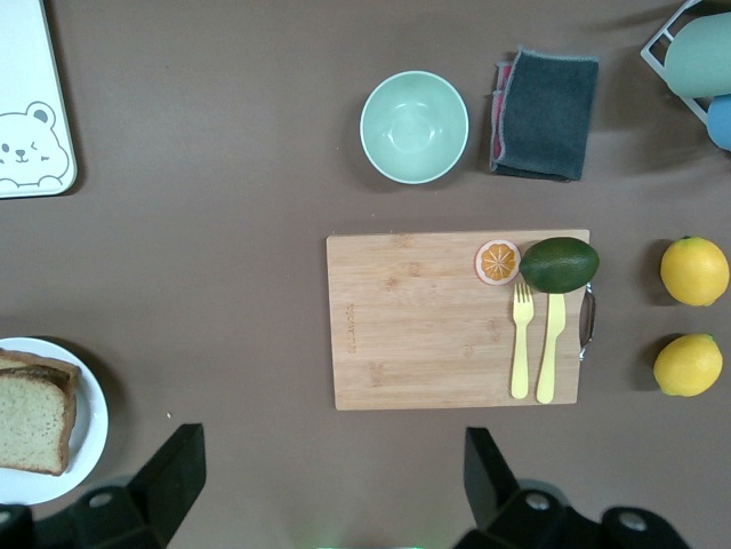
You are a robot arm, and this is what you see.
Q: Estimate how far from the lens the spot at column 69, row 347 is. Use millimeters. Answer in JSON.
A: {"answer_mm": 607}
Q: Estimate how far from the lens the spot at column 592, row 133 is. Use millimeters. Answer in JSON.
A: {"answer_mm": 536}
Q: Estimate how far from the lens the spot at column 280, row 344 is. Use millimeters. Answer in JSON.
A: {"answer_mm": 599}
